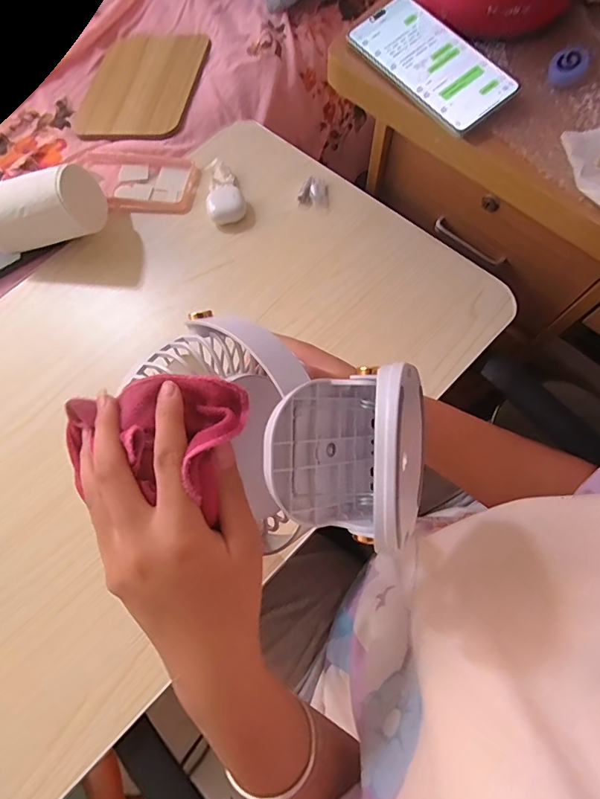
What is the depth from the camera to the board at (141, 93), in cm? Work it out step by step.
Opposite edges: (75, 134), (208, 37)
Physical size across the view ≈ 24.4 cm
Apparent size = √((208 - 75)² + (134 - 37)²) = 165 px
Focal length ≈ 440 px
Depth = focal length × physical size / apparent size = 440 × 24.4 / 165 = 65.1 cm
